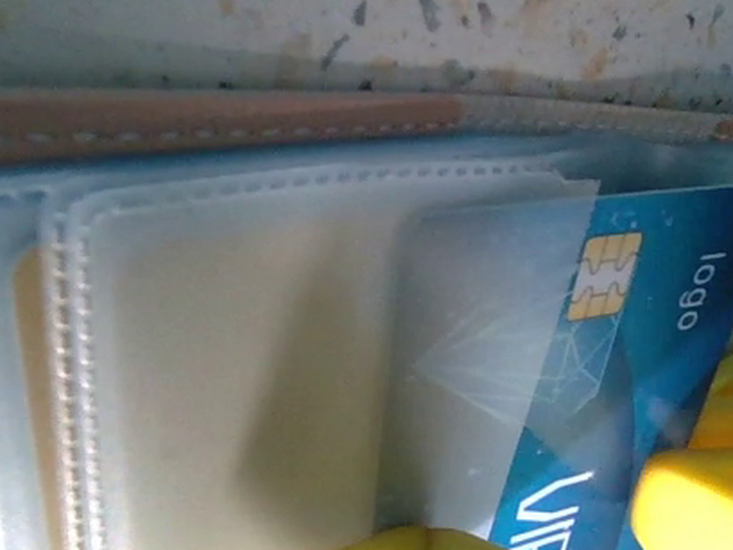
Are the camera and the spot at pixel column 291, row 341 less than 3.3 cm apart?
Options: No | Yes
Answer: No
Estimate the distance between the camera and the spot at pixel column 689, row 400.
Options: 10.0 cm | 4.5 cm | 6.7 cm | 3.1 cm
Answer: 10.0 cm
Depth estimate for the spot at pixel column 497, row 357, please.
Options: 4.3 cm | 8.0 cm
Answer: 8.0 cm
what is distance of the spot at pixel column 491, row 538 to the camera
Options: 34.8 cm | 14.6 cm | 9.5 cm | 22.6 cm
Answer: 9.5 cm
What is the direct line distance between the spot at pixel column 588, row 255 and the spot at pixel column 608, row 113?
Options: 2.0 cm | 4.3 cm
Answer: 2.0 cm
